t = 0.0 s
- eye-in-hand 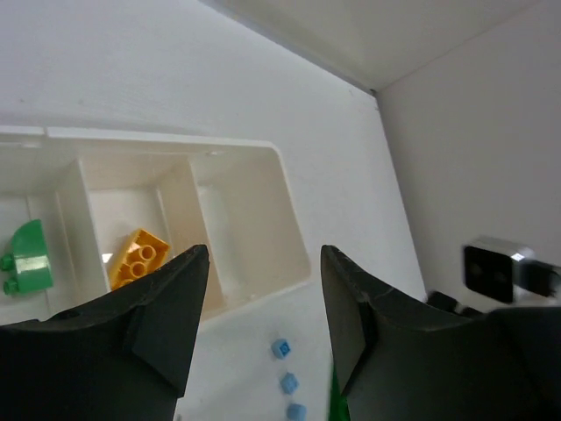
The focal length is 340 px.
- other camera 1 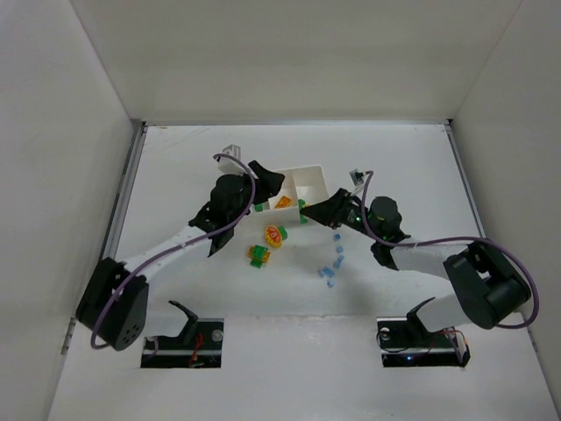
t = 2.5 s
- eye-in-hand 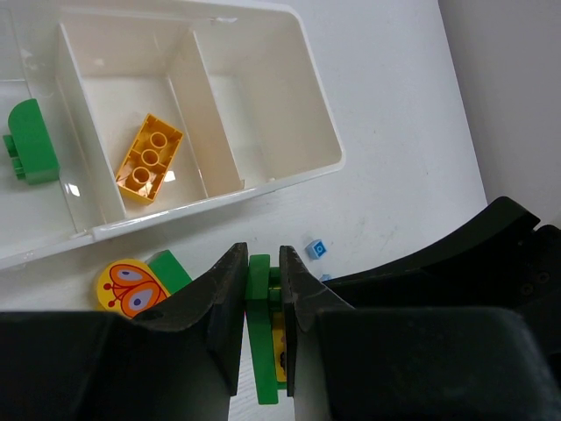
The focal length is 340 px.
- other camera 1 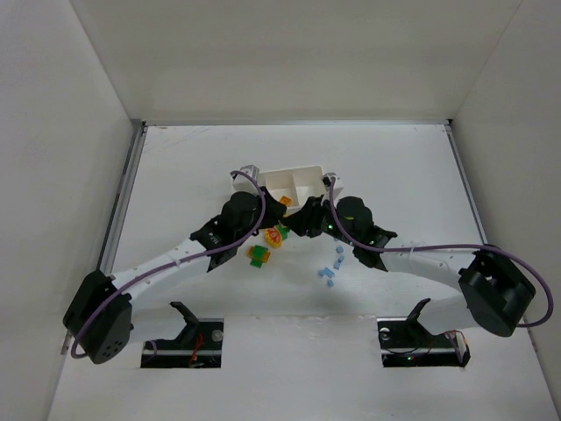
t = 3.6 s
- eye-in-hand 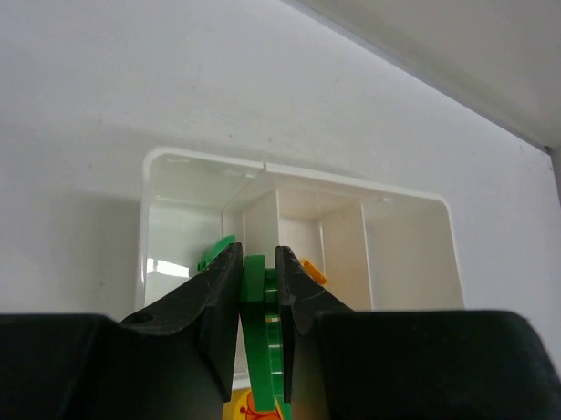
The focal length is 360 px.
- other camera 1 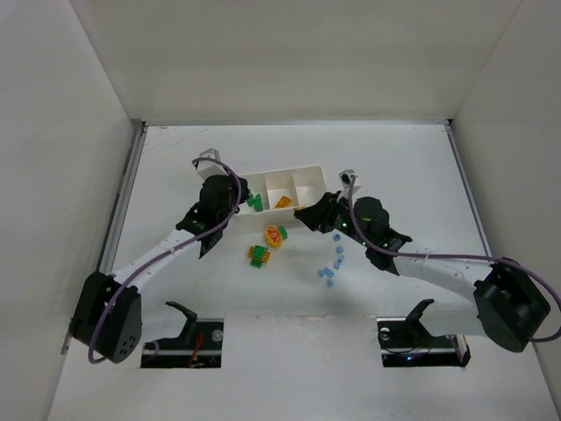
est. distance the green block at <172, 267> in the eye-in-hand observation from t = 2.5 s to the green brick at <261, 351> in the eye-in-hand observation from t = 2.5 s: 14.8 centimeters.
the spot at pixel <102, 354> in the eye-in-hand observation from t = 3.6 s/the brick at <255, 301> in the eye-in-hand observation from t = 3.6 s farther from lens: The brick at <255, 301> in the eye-in-hand observation from t = 3.6 s.
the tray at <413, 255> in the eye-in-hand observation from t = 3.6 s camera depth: 36.1 centimeters.
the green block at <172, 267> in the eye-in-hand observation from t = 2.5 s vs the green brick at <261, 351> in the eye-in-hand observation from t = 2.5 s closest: The green brick.
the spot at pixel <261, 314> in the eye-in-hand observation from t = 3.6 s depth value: 13.2 centimeters.
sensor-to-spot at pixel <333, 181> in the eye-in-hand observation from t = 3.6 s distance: 27.6 centimeters.
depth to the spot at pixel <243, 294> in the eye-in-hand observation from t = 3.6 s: 13.5 centimeters.
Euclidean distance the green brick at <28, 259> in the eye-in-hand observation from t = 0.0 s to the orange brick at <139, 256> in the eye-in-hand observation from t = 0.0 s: 7.6 centimeters.
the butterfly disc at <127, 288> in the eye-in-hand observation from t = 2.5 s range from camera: 23.3 centimeters.
